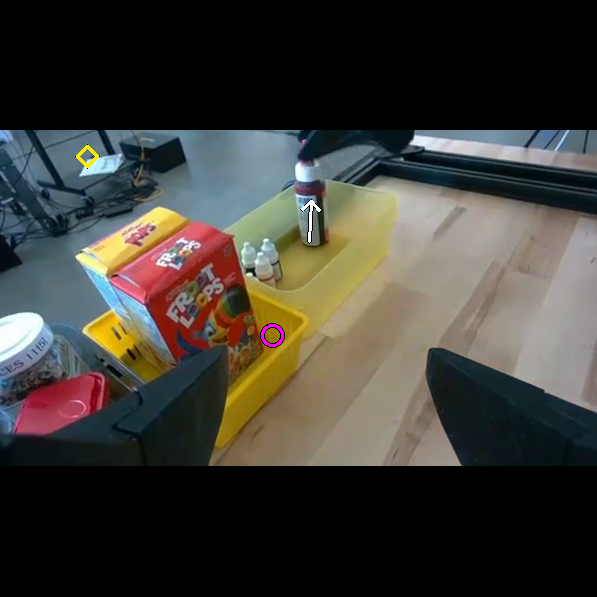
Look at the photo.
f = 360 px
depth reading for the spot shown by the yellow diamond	129.0 inches
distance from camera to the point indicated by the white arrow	15.5 inches
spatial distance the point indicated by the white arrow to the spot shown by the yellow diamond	145.3 inches
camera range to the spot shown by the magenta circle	11.8 inches
